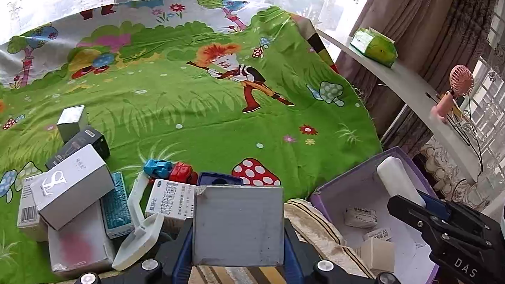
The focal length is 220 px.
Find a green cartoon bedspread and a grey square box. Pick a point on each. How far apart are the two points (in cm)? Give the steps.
Green cartoon bedspread: at (207, 84), depth ≈ 40.5 cm
Grey square box: at (239, 228), depth ≈ 9.8 cm
Difference in the image plane ≈ 19.9 cm
Depth difference = 40.5 - 9.8 = 30.7 cm
Total distance = √(difference in the image plane² + depth difference²) = √(19.9² + 30.7²) = 36.6 cm
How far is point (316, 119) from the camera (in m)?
0.390
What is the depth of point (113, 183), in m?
0.196
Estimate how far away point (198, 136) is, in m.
0.312
